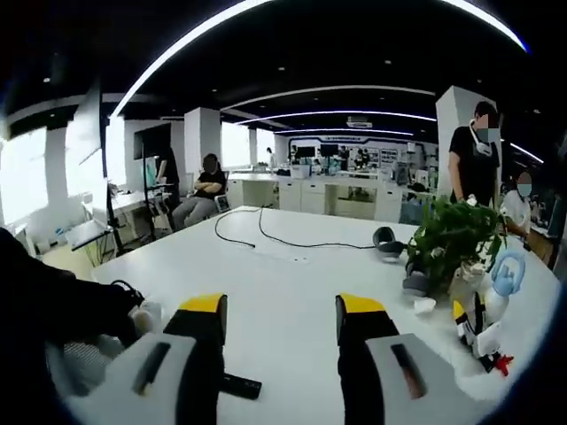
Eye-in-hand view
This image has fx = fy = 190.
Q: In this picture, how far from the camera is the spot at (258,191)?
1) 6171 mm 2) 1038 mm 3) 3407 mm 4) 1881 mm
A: 3
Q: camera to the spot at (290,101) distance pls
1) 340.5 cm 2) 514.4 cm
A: 1
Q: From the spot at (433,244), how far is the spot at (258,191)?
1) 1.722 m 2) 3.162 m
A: 2
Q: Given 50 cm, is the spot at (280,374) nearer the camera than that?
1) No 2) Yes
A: 2
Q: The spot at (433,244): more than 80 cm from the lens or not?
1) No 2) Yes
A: 1
